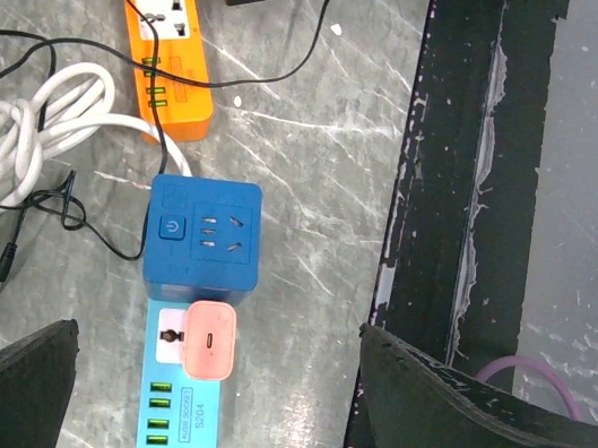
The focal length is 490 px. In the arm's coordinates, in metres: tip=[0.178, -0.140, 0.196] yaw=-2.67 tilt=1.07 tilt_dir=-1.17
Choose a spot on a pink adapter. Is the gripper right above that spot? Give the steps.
Pink adapter: pixel (209, 339)
Spot straight below the gripper: (196, 345)
Offset right in the image ≈ 0.007 m
Offset up in the image ≈ 0.003 m
Image right, in the arm's axes = (cos(yaw), sin(yaw)) = (cos(-2.67), sin(-2.67)) = (-0.891, -0.454)
Image up, in the arm's axes = (-sin(yaw), cos(yaw)) = (0.454, -0.891)
Move = offset right × image right + offset up × image up = 0.007 × (-0.891, -0.454) + 0.003 × (0.454, -0.891) = (-0.005, -0.006) m
Goal = tip + move = (0.178, -0.140) + (-0.005, -0.006) = (0.173, -0.146) m
Length of the move = √((-0.005)² + (-0.006)²) = 0.008 m
Lined up (within 0.02 m)? 0.008 < 0.02, so yes
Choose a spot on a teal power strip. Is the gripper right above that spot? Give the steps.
Teal power strip: pixel (180, 425)
Spot straight below the gripper: (196, 345)
Offset right in the image ≈ -0.006 m
Offset up in the image ≈ -0.046 m
Image right, in the arm's axes = (cos(yaw), sin(yaw)) = (cos(-2.67), sin(-2.67)) = (-0.891, -0.454)
Image up, in the arm's axes = (-sin(yaw), cos(yaw)) = (0.454, -0.891)
Move = offset right × image right + offset up × image up = -0.006 × (-0.891, -0.454) + (-0.046) × (0.454, -0.891) = (-0.016, 0.044) m
Goal = tip + move = (0.178, -0.140) + (-0.016, 0.044) = (0.162, -0.096) m
Length of the move = √((-0.016)² + 0.044²) = 0.047 m
Lined up (within 0.02 m)? 0.047 ≥ 0.02, so no
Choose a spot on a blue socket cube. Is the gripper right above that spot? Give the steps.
Blue socket cube: pixel (201, 240)
Spot straight below the gripper: (196, 345)
Offset right in the image ≈ 0.001 m
Offset up in the image ≈ 0.053 m
Image right, in the arm's axes = (cos(yaw), sin(yaw)) = (cos(-2.67), sin(-2.67)) = (-0.891, -0.454)
Image up, in the arm's axes = (-sin(yaw), cos(yaw)) = (0.454, -0.891)
Move = offset right × image right + offset up × image up = 0.001 × (-0.891, -0.454) + 0.053 × (0.454, -0.891) = (0.023, -0.048) m
Goal = tip + move = (0.178, -0.140) + (0.023, -0.048) = (0.201, -0.188) m
Length of the move = √(0.023² + (-0.048)²) = 0.053 m
Lined up (within 0.02 m)? 0.053 ≥ 0.02, so no
